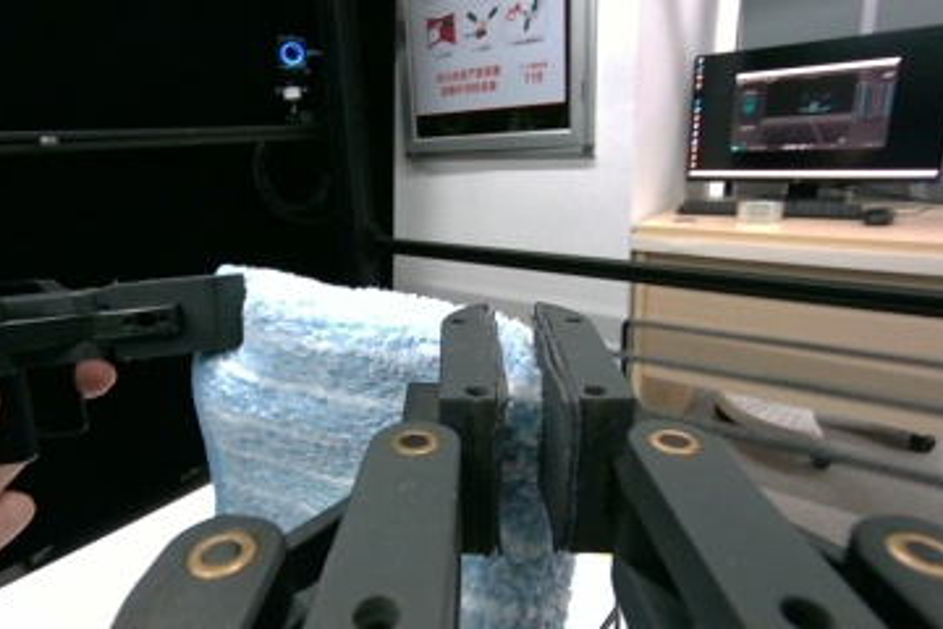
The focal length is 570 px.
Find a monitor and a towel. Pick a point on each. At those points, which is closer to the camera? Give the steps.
Monitor: pixel (815, 111), depth ≈ 149.9 cm
Towel: pixel (299, 394), depth ≈ 16.8 cm
Depths: 16.8 < 149.9
Answer: towel
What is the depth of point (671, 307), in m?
1.496
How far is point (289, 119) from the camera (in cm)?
154.8
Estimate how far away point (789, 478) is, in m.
1.612
